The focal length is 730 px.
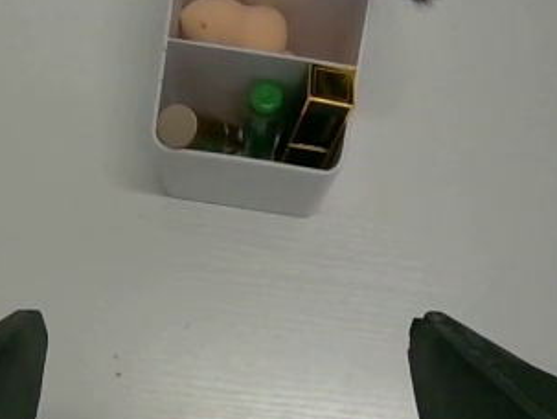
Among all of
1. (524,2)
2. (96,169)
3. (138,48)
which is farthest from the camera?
(524,2)

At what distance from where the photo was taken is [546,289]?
1.369ft

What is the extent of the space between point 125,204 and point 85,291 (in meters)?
0.054

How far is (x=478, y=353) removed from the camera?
116 millimetres

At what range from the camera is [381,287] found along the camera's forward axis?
0.408 metres

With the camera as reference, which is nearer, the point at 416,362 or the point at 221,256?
the point at 416,362

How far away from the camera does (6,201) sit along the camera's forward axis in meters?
0.403

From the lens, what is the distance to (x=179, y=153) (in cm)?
34.8

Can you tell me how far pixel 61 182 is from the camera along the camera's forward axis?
1.345 ft

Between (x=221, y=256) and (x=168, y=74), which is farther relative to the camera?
(x=221, y=256)

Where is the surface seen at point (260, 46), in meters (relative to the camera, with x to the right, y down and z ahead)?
(-0.010, -0.083, 0.371)

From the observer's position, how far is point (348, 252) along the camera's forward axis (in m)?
0.413

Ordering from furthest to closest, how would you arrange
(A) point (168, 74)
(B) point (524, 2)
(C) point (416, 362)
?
(B) point (524, 2)
(A) point (168, 74)
(C) point (416, 362)

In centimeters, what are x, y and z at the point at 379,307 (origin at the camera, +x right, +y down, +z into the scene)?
(5.6, 5.5, 40.4)

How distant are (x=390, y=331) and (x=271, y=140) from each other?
0.124 meters

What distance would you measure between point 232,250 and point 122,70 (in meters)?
0.132

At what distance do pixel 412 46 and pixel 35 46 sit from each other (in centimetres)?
23.4

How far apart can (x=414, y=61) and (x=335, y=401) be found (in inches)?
8.47

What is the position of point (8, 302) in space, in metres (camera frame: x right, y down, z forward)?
(-0.147, 0.050, 0.385)

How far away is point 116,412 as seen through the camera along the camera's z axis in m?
0.371

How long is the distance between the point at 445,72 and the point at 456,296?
0.468 feet

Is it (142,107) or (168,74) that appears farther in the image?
(142,107)

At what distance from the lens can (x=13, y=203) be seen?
40.3 centimetres
